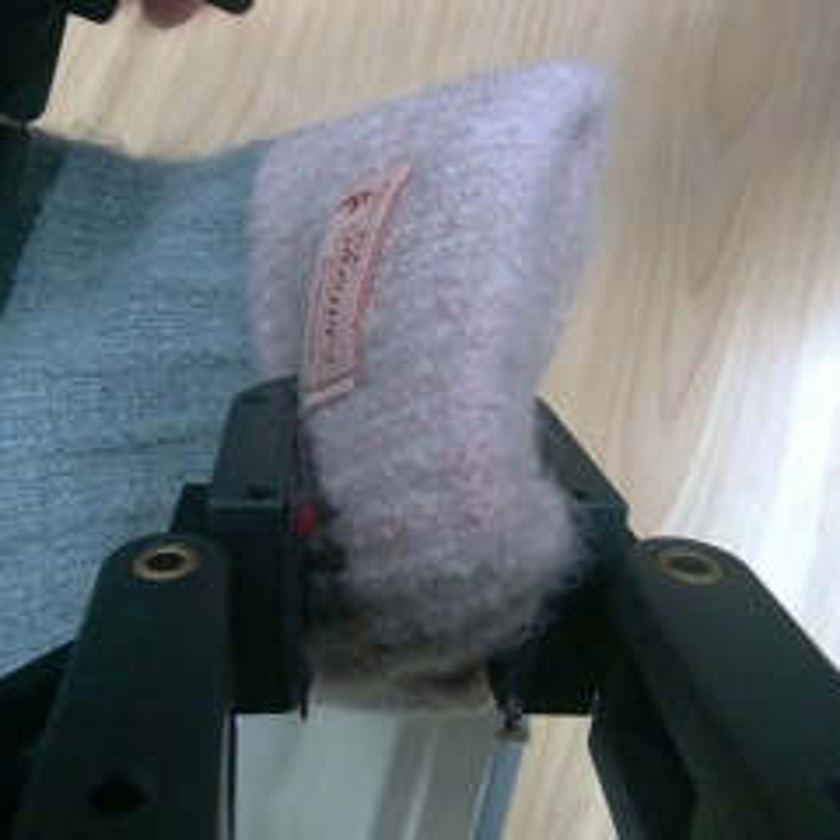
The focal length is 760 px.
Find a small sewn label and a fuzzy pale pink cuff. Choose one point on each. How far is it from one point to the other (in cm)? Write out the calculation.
Small sewn label: at (355, 229), depth ≈ 9.5 cm
Fuzzy pale pink cuff: at (453, 533), depth ≈ 7.8 cm
Difference in the image plane ≈ 3.7 cm
Depth difference = 9.5 − 7.8 = 1.7 cm
Distance = √(difference in the image plane² + depth difference²) = √(3.7² + 1.7²) = 4.1 cm
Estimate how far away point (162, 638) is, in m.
0.06
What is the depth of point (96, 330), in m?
0.12
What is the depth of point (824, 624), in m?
0.22
